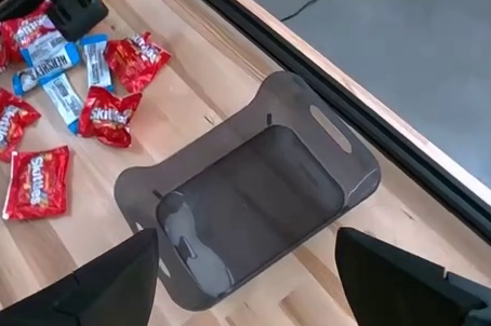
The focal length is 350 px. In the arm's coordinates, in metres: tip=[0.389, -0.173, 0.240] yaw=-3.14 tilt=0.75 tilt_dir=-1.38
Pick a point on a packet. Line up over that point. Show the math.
Packet: pixel (37, 188)
Going straight down, the gripper lands at: (272, 293)
Offset right in the picture ~ -0.257 m
Offset up in the picture ~ 0.112 m
Picture right, in the arm's axes = (cos(yaw), sin(yaw)) = (cos(-3.14), sin(-3.14)) = (-1.000, -0.002)
Picture up, in the arm's axes = (-sin(yaw), cos(yaw)) = (0.002, -1.000)
Move = offset right * picture right + offset up * picture up = -0.257 * (-1.000, -0.002) + 0.112 * (0.002, -1.000) = (0.257, -0.111) m
New position = tip + move = (0.389, -0.173) + (0.257, -0.111) = (0.646, -0.284) m
Length of the move = sqrt(0.257**2 + (-0.111)**2) = 0.280 m
Already lined up (within 0.02 m)? 0.280 >= 0.02, so no
